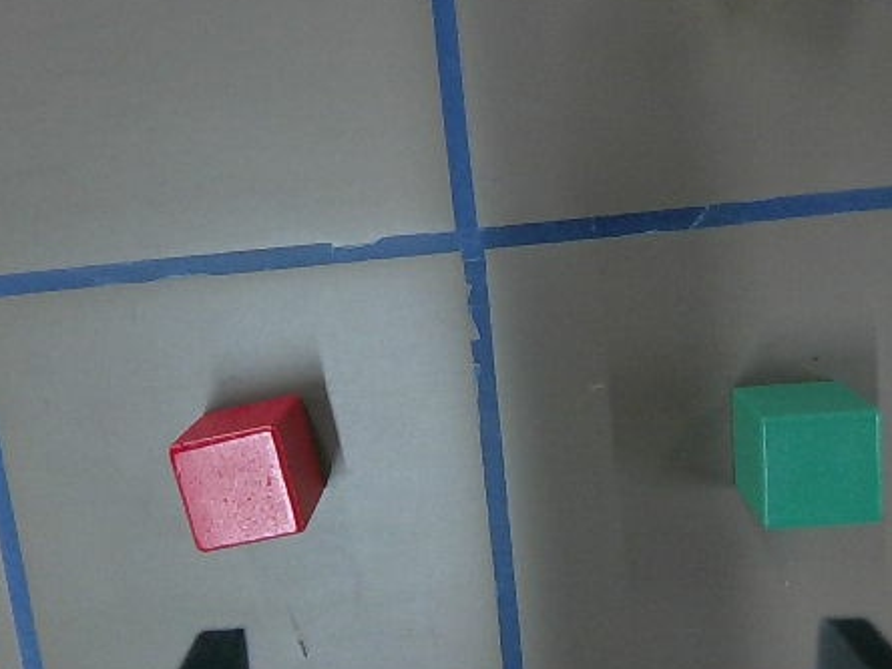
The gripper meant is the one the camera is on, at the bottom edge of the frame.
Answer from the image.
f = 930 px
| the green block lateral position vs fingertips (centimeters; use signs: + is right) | 13 |
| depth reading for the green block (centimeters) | 38 |
